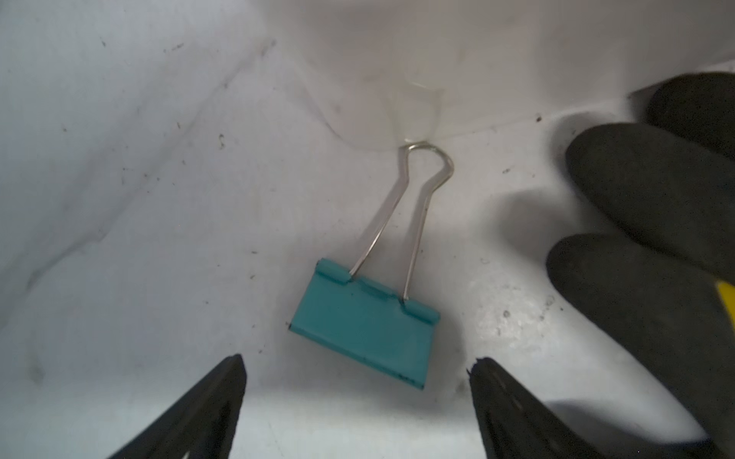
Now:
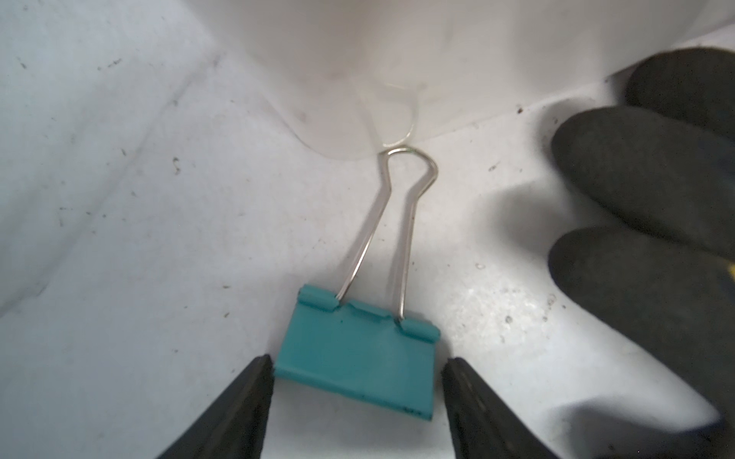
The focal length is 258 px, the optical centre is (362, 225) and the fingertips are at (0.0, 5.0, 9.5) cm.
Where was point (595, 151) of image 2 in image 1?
[605, 164]
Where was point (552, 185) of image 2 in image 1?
[562, 193]
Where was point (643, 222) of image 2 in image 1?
[644, 234]
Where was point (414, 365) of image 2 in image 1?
[413, 341]
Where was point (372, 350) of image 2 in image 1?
[377, 323]
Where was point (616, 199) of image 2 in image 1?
[621, 211]
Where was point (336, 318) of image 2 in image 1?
[347, 290]
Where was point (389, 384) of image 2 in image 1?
[389, 353]
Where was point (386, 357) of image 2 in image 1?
[389, 331]
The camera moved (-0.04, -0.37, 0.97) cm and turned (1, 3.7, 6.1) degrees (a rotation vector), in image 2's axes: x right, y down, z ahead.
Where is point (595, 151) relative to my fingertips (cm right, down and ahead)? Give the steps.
In image 1: (605, 164)
Lens distortion: small
With the camera's turn undone = (605, 164) rotated by (-1, -3.7, -6.1) degrees = (567, 149)
Parallax in x = 567 - 595 = -28 px
Pixels from centre = 567 - 362 = 205 px
Depth = (focal length * move right - pixels from centre * move ahead) / parallax = (258 * (-0.04) - 205 * 0.97) / (-28) = (-10.32 - 198.85) / (-28) = -209.17 / (-28) = 7.5 cm
Right of the camera: about 6.8 cm
Down from the camera: about -2.0 cm
Offset = (right, down, depth) - fingertips = (6.8, -2.0, 7.5) - (0.0, 5.0, 9.5) = (6.8, -7.0, -2.0) cm
Is that point where the fingertips would close? no
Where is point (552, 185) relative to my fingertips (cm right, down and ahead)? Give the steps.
In image 1: (562, 193)
Lens distortion: small
With the camera's turn undone = (562, 193) rotated by (-1, -3.7, -6.1) degrees = (532, 180)
Parallax in x = 532 - 552 = -20 px
Pixels from centre = 532 - 362 = 170 px
Depth = (focal length * move right - pixels from centre * move ahead) / parallax = (258 * (-0.04) - 170 * 0.97) / (-20) = (-10.32 - 164.9) / (-20) = -175.22 / (-20) = 8.8 cm
Right of the camera = (x - centre x) * depth / focal length = (552 - 362) * 8.8 / 258 = 6.5 cm
Down from the camera = (y - centre y) * depth / focal length = (185 - 225) * 8.8 / 258 = -1.4 cm
Offset = (right, down, depth) - fingertips = (6.5, -1.4, 8.8) - (0.0, 5.0, 9.5) = (6.5, -6.4, -0.7) cm
Is that point where the fingertips would close? no
